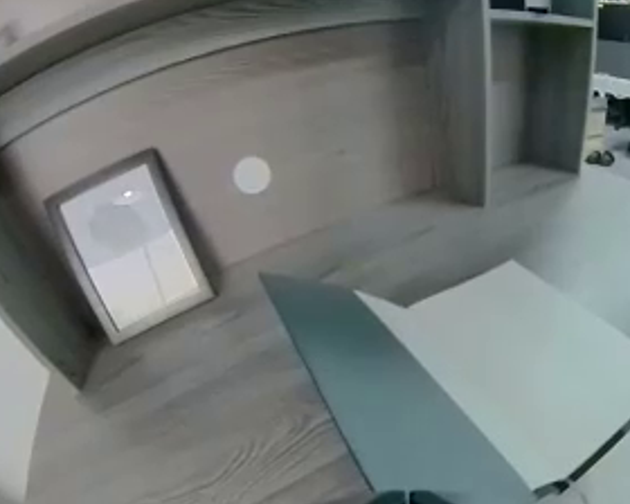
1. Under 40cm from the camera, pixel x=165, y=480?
Yes.
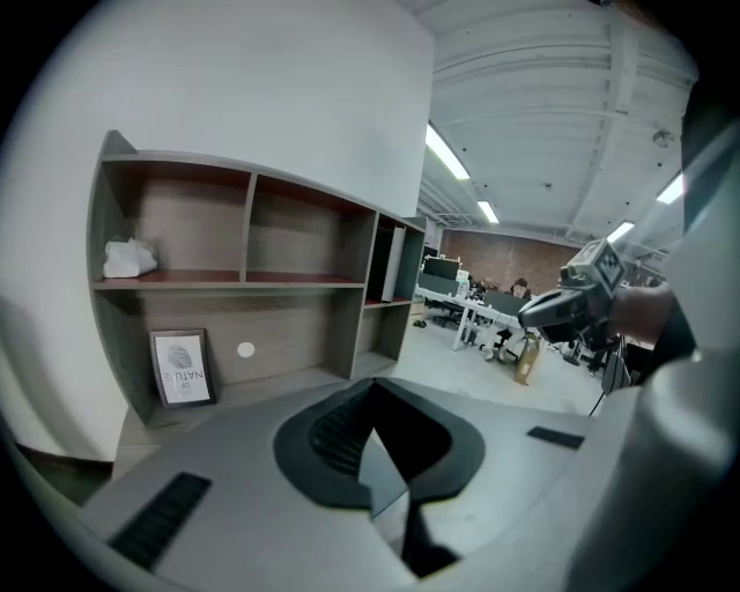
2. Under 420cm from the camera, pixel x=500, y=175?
Yes.
